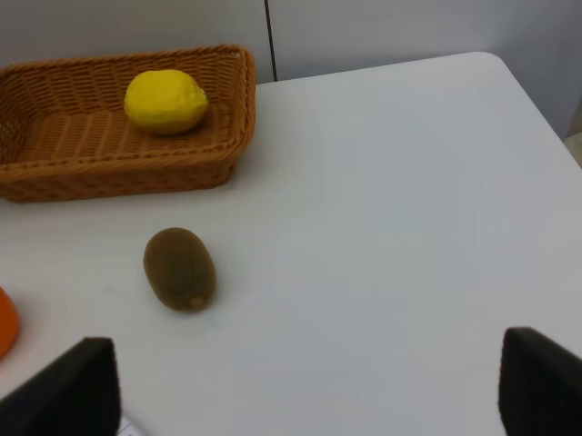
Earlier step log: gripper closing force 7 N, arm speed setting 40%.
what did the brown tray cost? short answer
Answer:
Can't tell from a photo
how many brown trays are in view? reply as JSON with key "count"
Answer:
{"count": 1}
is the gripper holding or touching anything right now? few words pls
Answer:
No, nothing
How much distance lies between the spot at pixel (111, 322) and the spot at pixel (407, 70), point to point? Report lengths in millimeters. A rough figure will do. Reply in plain English.
Answer:
Just about 472 mm.
dist the kiwi at (180, 268) to the spot at pixel (462, 65)? Report lengths in millimeters. A rough figure will do. Reply in plain English.
Answer:
Straight line: 464 mm.
How far off is the spot at pixel (269, 215) from whoever took this picture? Report lengths in millimeters. A rough figure will do. Reply in plain English.
Answer:
Maybe 525 mm.
In this photo, does the kiwi at (180, 268) lie less than 190 mm from the point the shot was taken from?
Answer:
No
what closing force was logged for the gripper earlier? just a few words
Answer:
7 N
